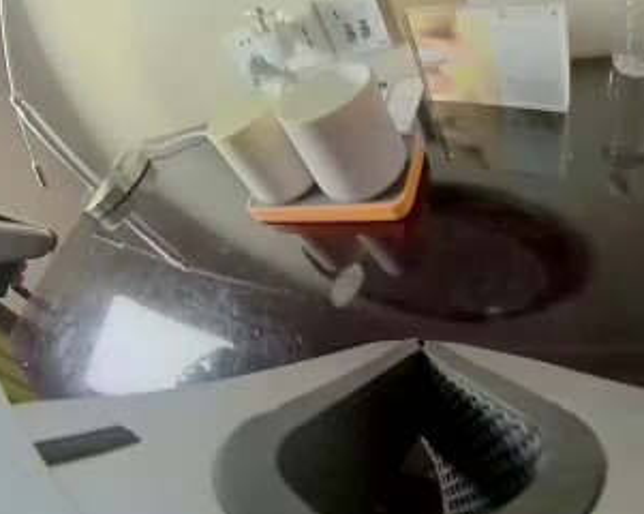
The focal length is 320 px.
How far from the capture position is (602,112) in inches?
8.04

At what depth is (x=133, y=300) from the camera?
1.334ft

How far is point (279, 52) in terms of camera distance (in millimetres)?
384

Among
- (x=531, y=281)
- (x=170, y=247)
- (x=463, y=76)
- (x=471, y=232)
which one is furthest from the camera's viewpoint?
(x=170, y=247)

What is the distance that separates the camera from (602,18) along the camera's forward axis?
0.661ft

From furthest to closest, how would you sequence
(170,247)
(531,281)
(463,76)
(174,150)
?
(174,150) → (170,247) → (463,76) → (531,281)

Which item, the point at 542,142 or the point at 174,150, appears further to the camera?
the point at 174,150

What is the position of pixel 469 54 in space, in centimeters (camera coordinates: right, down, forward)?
(13.9, -20.0, 25.5)

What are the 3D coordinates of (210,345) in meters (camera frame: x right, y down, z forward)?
(-0.099, 0.079, 0.302)

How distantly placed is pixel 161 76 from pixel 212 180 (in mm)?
328

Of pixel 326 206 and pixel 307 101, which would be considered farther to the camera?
pixel 326 206

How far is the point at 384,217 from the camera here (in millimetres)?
267

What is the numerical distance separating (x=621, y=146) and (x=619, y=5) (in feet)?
0.53

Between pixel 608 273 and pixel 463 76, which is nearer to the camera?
pixel 608 273

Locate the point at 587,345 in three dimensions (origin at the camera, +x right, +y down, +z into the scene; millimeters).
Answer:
(144, 60, 147)

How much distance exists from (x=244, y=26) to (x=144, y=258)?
0.36 m

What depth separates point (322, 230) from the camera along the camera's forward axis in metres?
0.31

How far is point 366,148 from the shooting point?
0.23 m

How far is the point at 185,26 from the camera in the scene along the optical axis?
479 millimetres

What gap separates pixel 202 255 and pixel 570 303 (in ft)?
1.19

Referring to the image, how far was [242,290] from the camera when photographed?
1.046ft

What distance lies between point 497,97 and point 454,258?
0.637 ft

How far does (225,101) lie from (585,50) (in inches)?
23.98
